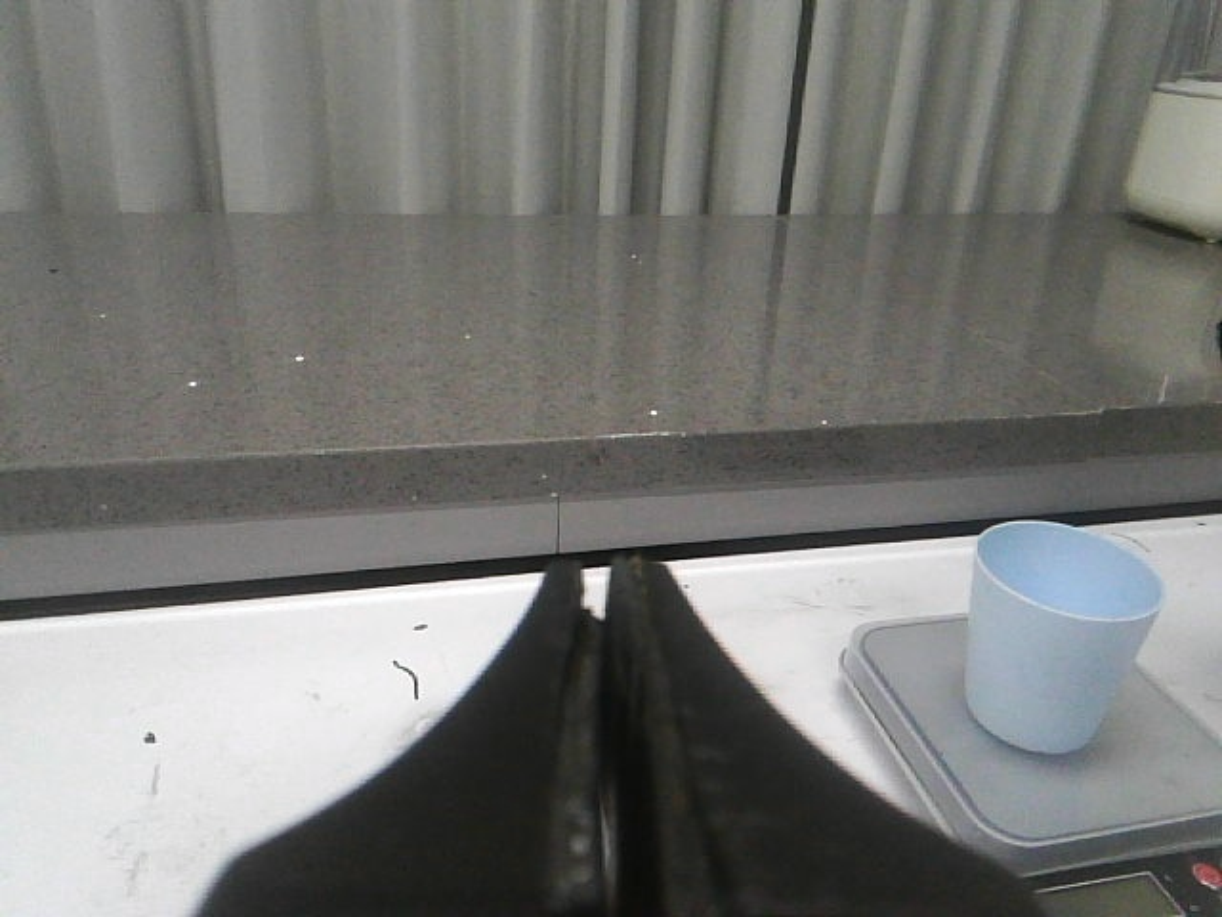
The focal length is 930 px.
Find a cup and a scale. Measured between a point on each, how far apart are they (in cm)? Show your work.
Cup: at (1033, 658), depth: about 39.6 cm
Scale: at (1114, 822), depth: about 39.0 cm
Difference in the image plane: about 7.3 cm
Depth difference = 39.6 - 39.0 = 0.6 cm
Total distance = sqrt(difference in the image plane^2 + depth difference^2) = sqrt(7.3^2 + 0.6^2) = 7.3 cm
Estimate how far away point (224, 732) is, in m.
0.467
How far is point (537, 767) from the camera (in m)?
0.070
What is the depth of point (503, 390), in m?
0.632
